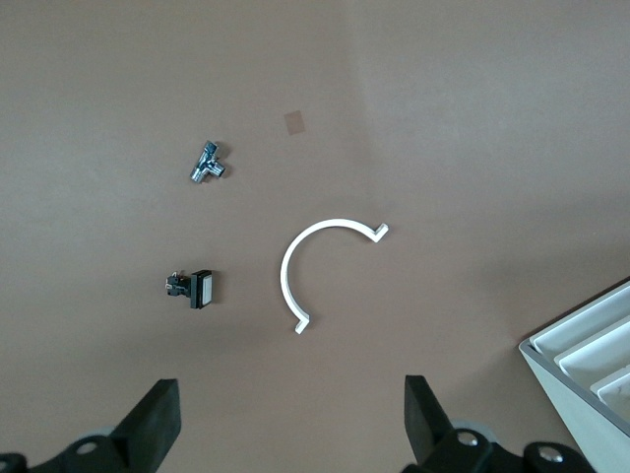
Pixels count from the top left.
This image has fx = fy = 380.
1. So is the thin curved white plastic strip at (375, 236) left of the fingers, or right of them? Return JSON.
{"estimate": "right"}
2. How far ahead of the fingertips is the thin curved white plastic strip at (375, 236), measured along the gripper's pointing direction, in mm? Return JSON.
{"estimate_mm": 372}
